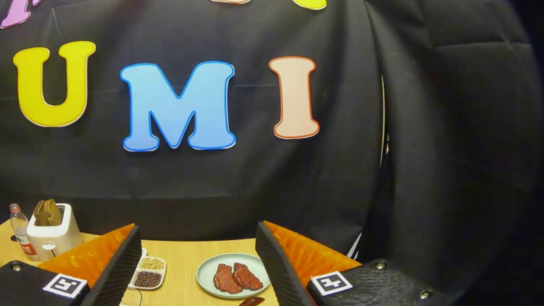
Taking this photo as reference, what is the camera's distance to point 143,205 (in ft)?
2.15

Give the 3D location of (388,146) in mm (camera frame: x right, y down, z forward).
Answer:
(462, -14, 827)

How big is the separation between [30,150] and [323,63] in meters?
1.11

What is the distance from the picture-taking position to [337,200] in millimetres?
899

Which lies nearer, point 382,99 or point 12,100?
point 12,100

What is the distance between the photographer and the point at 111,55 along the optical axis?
1.739 ft

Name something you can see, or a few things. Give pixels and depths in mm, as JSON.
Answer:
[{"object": "wood table", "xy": [182, 298], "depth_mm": 442}]

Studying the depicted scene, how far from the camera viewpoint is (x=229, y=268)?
57.2 cm

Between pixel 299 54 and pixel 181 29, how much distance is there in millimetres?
416

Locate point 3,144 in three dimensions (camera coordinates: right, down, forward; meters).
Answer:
(-0.892, 0.004, 0.387)

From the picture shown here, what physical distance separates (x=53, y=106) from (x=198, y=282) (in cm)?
74.3

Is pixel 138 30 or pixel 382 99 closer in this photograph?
pixel 138 30

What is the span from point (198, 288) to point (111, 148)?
53.7cm

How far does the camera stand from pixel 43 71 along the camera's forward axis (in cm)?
42.8

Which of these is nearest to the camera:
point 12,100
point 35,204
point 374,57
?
point 12,100

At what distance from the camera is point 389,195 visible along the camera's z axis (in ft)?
2.66

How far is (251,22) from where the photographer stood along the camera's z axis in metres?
0.68

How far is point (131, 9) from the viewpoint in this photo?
1.699 feet
